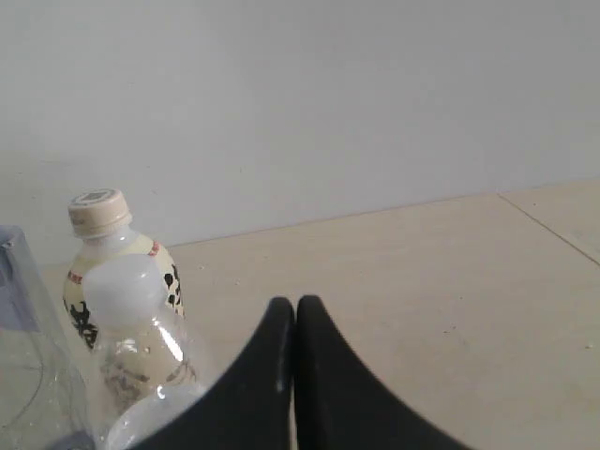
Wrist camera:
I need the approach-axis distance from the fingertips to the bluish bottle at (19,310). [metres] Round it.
0.13 m
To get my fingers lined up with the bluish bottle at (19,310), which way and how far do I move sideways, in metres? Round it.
left by 0.16 m
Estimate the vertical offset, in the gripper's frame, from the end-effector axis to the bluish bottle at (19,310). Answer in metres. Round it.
down by 0.08 m
